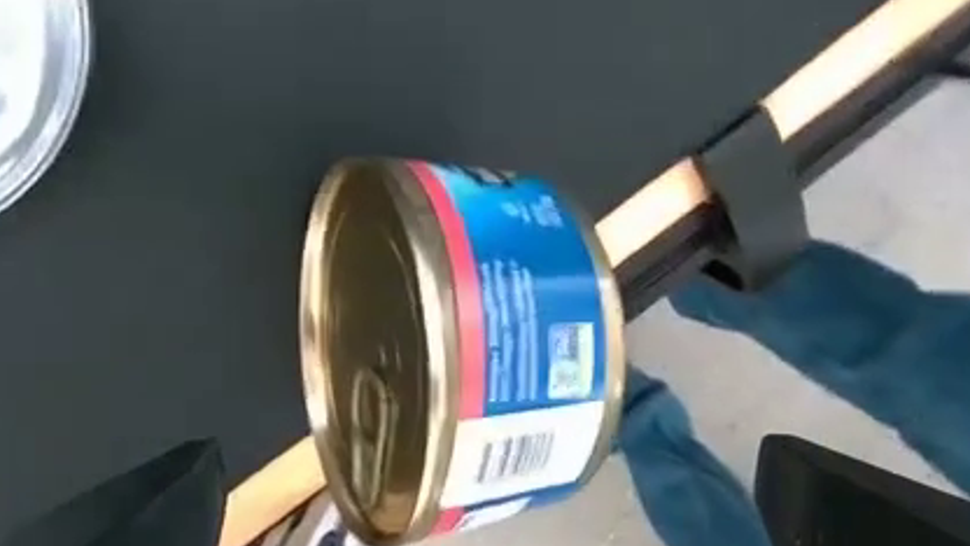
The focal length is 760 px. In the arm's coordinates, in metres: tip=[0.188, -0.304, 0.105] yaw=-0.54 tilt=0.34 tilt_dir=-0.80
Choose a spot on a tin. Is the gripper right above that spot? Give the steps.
Tin: pixel (462, 346)
Going straight down, the gripper lands at: (426, 393)
Gap right in the image: about 0.007 m
Gap up in the image: about 0.008 m
Image right, in the arm's axes = (cos(yaw), sin(yaw)) = (cos(-0.54), sin(-0.54)) = (0.858, -0.514)
Image up, in the arm's axes = (-sin(yaw), cos(yaw)) = (0.514, 0.858)
Move = gap right * image right + gap up * image up = 0.007 * (0.858, -0.514) + 0.008 * (0.514, 0.858) = (0.010, 0.003) m
Goal = tip + move = (0.188, -0.304) + (0.010, 0.003) = (0.198, -0.301) m
Length of the move = sqrt(0.010^2 + 0.003^2) = 0.010 m
Lined up (within 0.02 m)? 0.010 < 0.02, so yes
